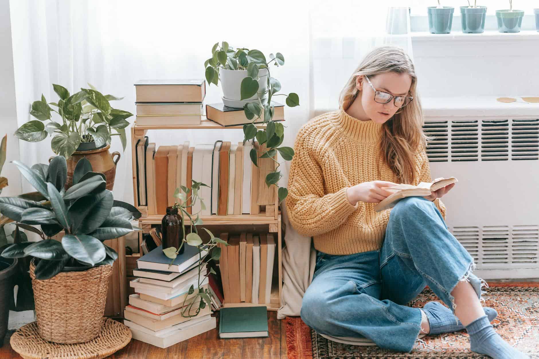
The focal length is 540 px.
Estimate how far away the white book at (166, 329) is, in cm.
168.7
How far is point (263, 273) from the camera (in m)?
1.87
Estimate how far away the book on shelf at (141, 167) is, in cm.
179.8
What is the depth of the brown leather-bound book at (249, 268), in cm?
187.0
